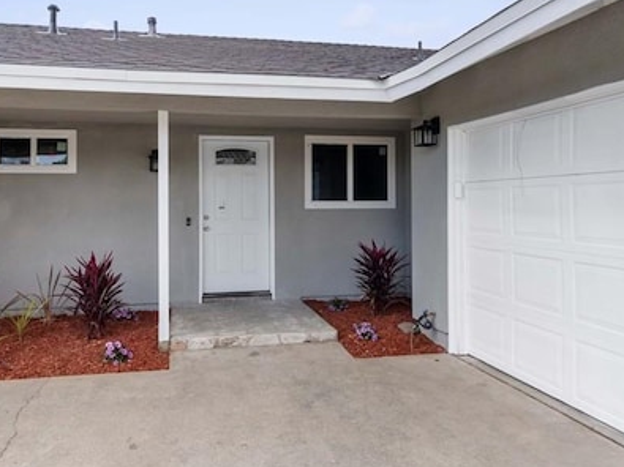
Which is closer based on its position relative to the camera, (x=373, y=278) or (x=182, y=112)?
(x=182, y=112)

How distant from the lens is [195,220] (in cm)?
596

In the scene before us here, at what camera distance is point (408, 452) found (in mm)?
2754

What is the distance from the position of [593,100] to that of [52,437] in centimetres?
411

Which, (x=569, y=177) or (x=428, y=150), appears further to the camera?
(x=428, y=150)

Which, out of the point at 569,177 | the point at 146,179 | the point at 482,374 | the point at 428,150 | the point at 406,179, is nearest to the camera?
the point at 569,177

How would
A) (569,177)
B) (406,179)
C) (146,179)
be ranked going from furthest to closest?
1. (406,179)
2. (146,179)
3. (569,177)

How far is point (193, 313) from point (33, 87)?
9.86ft

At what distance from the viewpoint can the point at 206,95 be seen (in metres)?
4.04

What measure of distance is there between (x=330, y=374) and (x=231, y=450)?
1.42 metres

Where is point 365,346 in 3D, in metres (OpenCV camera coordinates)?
(0.52, 1.13, 4.67)

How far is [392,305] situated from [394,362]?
6.62ft

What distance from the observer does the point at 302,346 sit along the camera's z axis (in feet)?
15.2

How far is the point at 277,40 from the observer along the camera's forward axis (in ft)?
24.5

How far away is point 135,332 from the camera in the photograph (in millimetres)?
4848

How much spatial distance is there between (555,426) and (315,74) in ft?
11.1

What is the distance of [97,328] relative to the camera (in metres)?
4.58

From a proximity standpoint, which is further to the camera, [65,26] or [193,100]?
[65,26]

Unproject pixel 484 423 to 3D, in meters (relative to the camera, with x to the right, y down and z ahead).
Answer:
(1.12, 1.25, 3.18)

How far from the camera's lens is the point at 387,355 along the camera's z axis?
4.49 meters

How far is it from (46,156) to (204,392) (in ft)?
12.7

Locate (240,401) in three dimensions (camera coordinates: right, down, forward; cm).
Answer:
(-54, 124, 334)

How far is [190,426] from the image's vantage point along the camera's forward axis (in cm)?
293
